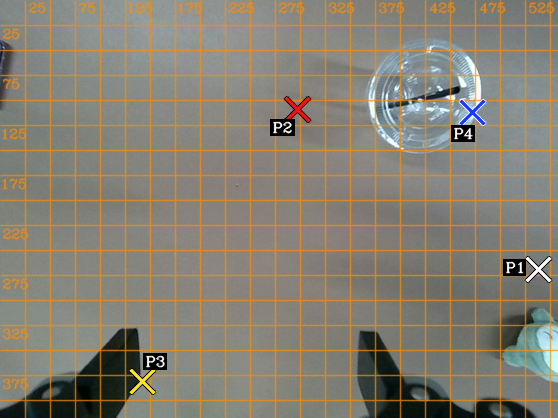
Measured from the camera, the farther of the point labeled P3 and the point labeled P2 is the point labeled P3.
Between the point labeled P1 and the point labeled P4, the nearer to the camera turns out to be the point labeled P4.
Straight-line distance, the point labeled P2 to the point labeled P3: 0.49 m.
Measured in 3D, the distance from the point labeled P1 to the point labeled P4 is 0.31 m.
